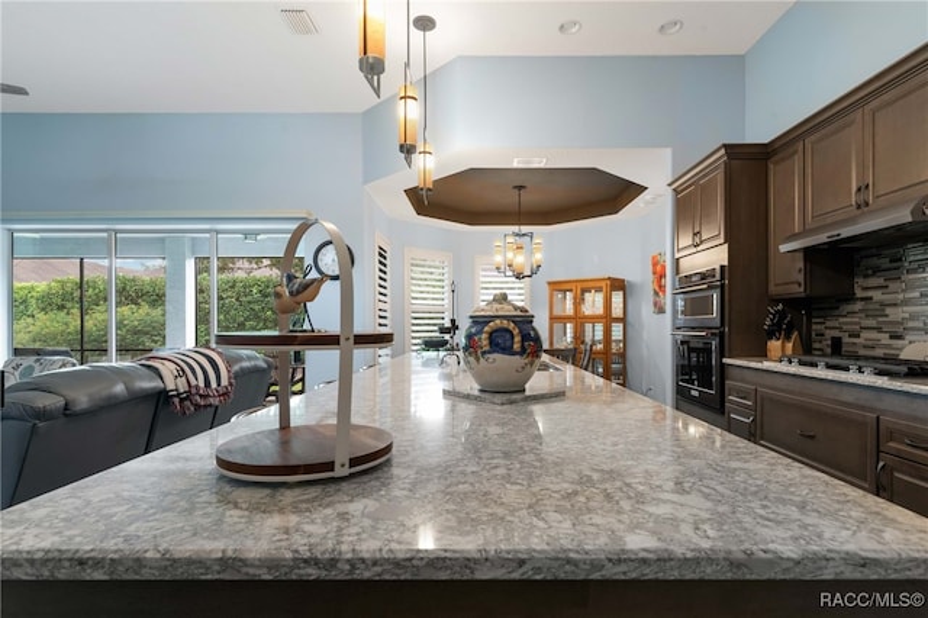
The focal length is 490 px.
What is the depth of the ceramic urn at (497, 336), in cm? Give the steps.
Edges: (501, 292), (501, 392)
Real size ~ 24.4 cm
Size in the image = 392 - 292 = 100 px
Distance from the camera = focal length * real size / size in the image = 490 * 24.4 / 100 = 119.6 cm
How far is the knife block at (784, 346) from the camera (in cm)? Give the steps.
Edges: (766, 352), (801, 342)
Real size ~ 22.3 cm
Size in the image = sqrt((801 - 766)**2 + (352 - 342)**2) = 36 px
Distance from the camera = focal length * real size / size in the image = 490 * 22.3 / 36 = 303.5 cm
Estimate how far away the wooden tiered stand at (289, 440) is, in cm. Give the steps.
Edges: (306, 218), (306, 481)
Real size ~ 33.5 cm
Size in the image = 481 - 218 = 263 px
Distance from the camera = focal length * real size / size in the image = 490 * 33.5 / 263 = 62.4 cm
